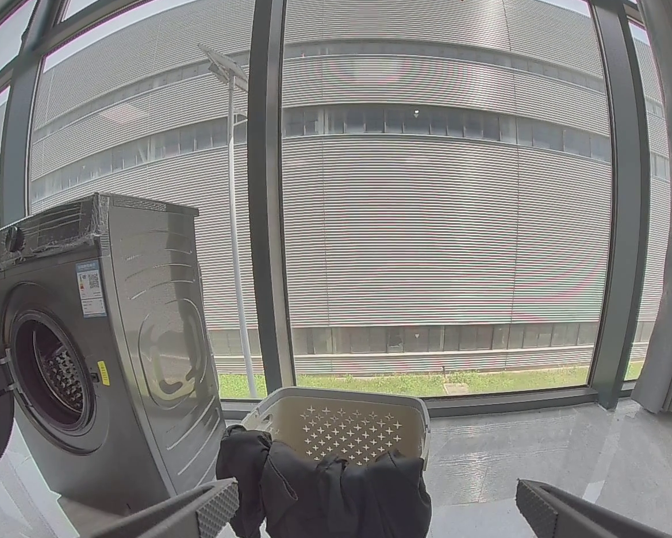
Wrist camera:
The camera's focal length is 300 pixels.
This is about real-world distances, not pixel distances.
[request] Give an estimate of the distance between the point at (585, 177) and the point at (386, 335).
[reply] approx 110.8 centimetres
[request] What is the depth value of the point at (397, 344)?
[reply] That's 114.9 centimetres.
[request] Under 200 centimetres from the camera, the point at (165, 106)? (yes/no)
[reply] Yes.
